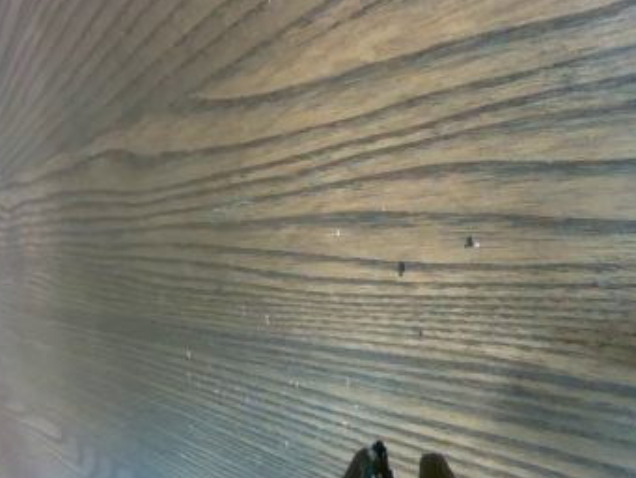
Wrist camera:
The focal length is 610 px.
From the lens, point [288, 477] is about 0.199m away.
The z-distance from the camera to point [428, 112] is 0.115m.
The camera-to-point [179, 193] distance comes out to 0.205m.
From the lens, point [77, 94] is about 0.250m away.
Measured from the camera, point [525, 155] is 0.100m away.
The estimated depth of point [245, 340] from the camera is 0.197m.
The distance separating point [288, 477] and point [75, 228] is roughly 0.162m.
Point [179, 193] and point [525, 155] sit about 0.131m from each other.
